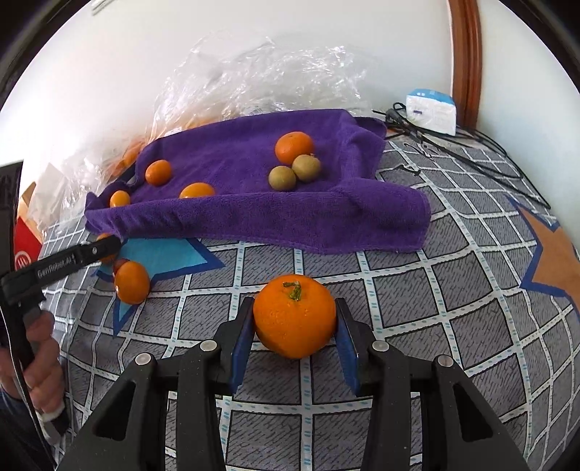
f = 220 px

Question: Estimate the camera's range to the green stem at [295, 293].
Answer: Around 0.099 m.

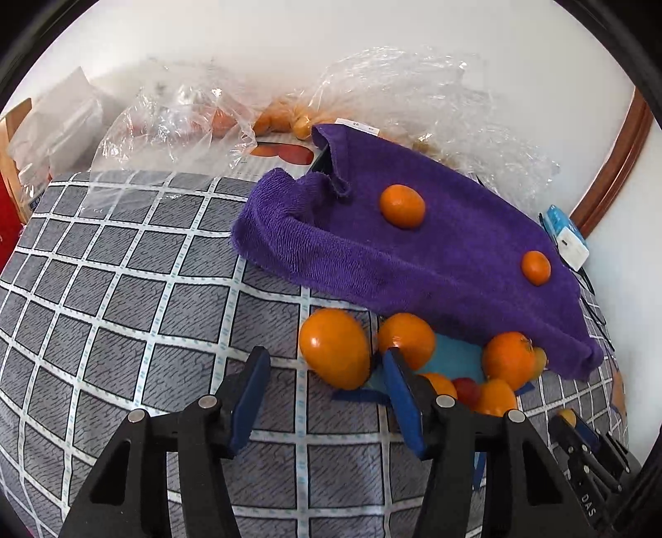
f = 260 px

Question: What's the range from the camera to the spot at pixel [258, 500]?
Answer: It's roughly 0.080 m from the lens.

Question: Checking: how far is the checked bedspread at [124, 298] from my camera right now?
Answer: The checked bedspread at [124, 298] sits about 0.116 m away.

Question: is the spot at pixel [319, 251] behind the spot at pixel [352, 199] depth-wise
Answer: No.

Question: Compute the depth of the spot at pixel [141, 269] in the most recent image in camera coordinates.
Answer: About 0.131 m from the camera.

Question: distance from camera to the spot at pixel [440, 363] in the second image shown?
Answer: Somewhere near 0.146 m.

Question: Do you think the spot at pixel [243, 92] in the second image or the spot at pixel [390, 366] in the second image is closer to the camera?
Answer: The spot at pixel [390, 366] in the second image is the nearer one.

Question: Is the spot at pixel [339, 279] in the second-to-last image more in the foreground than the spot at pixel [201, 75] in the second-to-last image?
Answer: Yes.

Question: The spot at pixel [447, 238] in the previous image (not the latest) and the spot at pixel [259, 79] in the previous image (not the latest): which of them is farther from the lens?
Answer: The spot at pixel [259, 79] in the previous image (not the latest), I'd say.

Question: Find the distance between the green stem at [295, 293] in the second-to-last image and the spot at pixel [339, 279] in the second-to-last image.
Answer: They're about 0.047 m apart.

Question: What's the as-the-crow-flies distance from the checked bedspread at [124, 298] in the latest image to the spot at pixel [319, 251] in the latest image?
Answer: 0.121 m or so.

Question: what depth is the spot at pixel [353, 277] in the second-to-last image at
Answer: That's 0.136 m.

